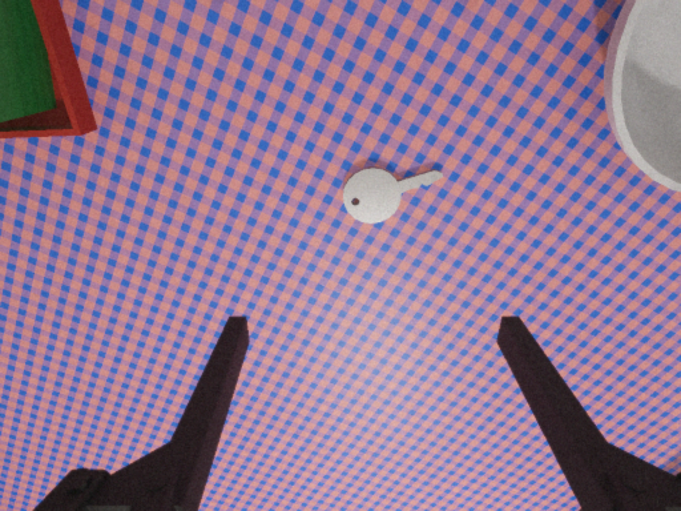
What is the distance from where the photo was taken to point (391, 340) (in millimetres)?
245

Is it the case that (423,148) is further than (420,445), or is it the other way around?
(420,445)

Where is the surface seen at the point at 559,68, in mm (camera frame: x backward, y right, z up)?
(-176, 92, 78)

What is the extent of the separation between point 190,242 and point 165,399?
0.12 m

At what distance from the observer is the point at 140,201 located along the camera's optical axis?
0.21m

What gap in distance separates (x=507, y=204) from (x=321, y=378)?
0.15m

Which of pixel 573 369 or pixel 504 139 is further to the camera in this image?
pixel 573 369

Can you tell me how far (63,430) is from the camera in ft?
0.94

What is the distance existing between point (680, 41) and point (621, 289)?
120mm

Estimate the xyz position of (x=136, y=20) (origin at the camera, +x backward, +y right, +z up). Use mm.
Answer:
(-170, -83, 95)

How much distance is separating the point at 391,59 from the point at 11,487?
39.9 cm

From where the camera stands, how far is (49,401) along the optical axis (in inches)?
10.74

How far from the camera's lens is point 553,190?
20.1 cm

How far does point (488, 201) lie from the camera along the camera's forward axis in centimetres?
20.4

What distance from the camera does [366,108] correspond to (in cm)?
18.5

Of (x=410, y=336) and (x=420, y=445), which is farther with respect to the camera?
(x=420, y=445)

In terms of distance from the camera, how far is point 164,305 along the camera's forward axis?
23.6 centimetres

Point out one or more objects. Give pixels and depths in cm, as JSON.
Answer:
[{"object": "key", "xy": [381, 192], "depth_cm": 19.9}]
